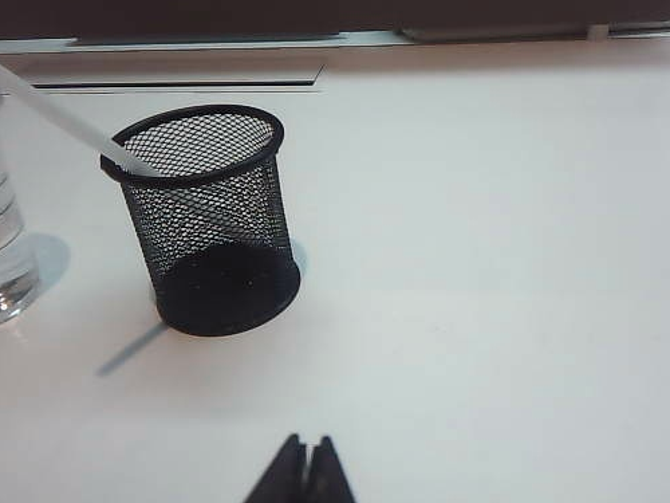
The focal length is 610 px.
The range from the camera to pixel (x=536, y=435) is 10.4 in.
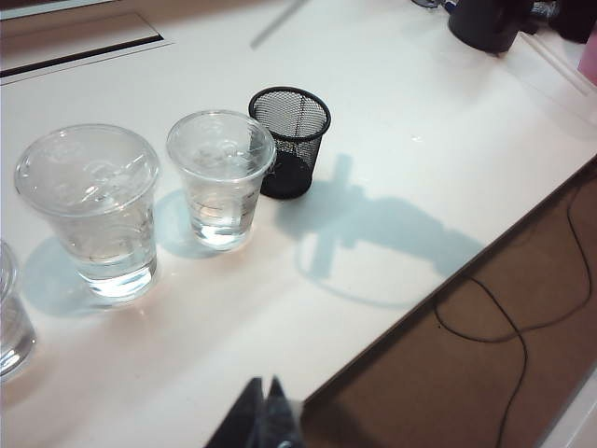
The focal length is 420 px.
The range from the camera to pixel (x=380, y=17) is 33.6 in.
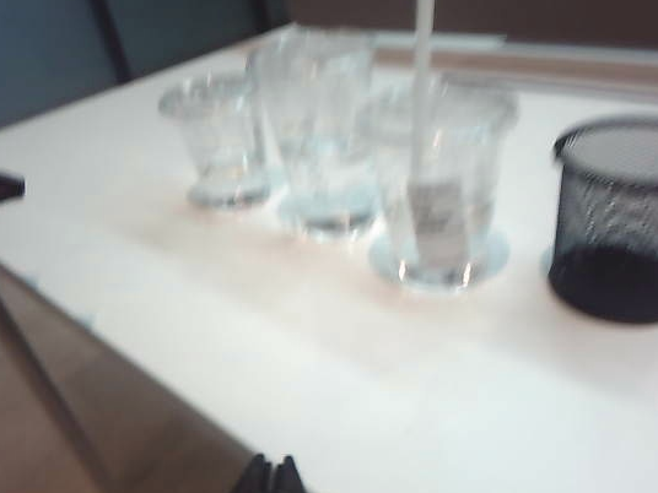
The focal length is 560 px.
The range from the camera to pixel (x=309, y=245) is 17.9 in.
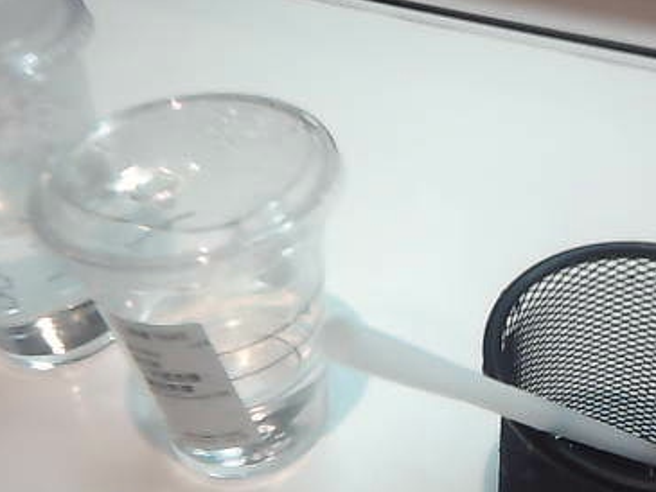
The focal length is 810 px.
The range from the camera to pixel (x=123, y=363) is 14.4 in.
